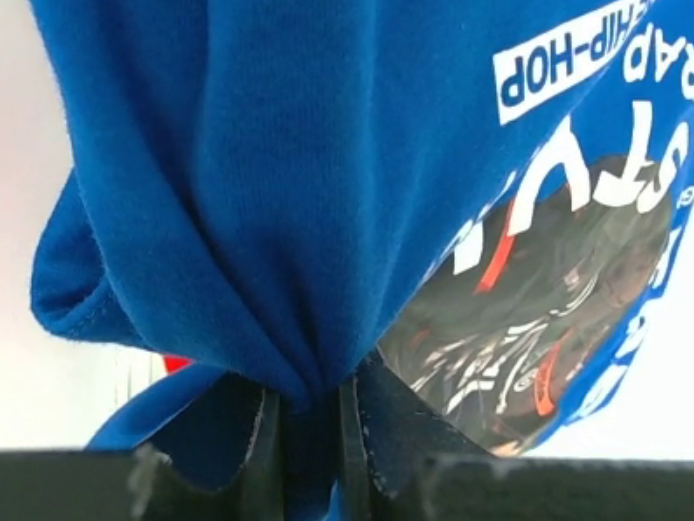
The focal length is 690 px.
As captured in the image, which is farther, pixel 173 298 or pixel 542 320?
pixel 542 320

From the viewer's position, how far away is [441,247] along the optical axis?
4.90 inches

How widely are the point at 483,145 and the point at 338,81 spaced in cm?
3.7

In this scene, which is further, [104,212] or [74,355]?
[74,355]

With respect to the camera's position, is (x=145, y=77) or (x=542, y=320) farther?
(x=542, y=320)

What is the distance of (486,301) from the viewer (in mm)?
179

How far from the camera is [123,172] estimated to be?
96 mm

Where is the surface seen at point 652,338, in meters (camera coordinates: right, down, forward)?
(0.156, 0.040, 0.357)

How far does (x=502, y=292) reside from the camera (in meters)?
0.18

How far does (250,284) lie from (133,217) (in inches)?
0.77

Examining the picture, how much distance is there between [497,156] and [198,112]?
0.06 m

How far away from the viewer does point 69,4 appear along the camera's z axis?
8.5cm

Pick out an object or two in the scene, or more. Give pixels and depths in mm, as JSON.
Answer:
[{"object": "blue t-shirt", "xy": [353, 83], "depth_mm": 96}]

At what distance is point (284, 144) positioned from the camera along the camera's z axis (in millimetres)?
97

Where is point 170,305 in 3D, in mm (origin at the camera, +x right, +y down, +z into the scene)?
(-27, 7, 101)

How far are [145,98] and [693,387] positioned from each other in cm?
33.7

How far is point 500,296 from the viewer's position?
18.3cm

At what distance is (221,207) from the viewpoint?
98 millimetres
